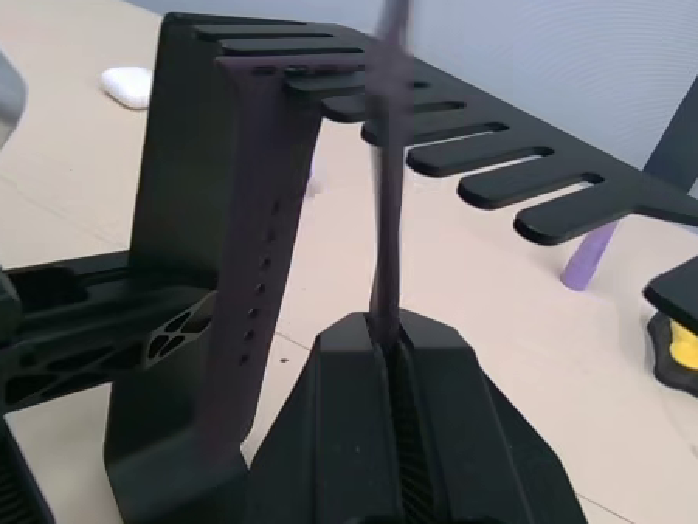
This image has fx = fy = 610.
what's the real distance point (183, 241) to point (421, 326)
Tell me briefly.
Close to 8.9 centimeters.
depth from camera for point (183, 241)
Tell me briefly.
Somewhere near 15.4 centimeters.
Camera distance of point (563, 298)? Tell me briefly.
Roughly 42.6 centimeters from the viewpoint.
